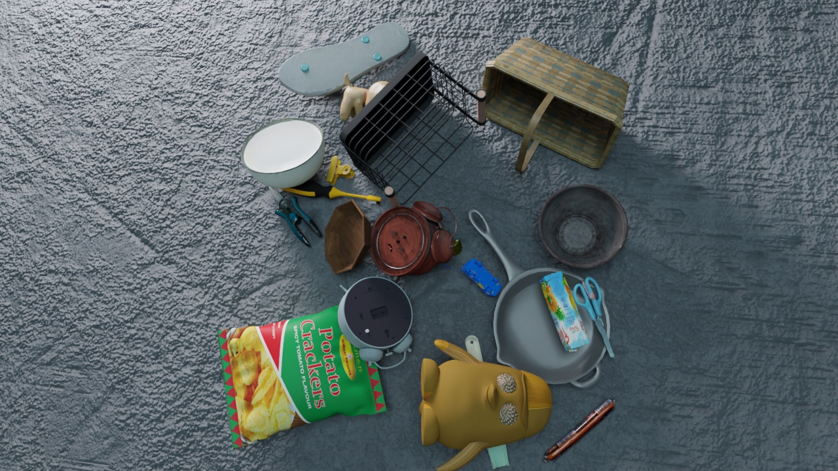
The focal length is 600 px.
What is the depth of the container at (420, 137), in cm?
105.1
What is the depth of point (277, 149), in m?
1.065
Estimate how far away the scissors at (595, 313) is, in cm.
98.2
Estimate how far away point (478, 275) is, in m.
1.036
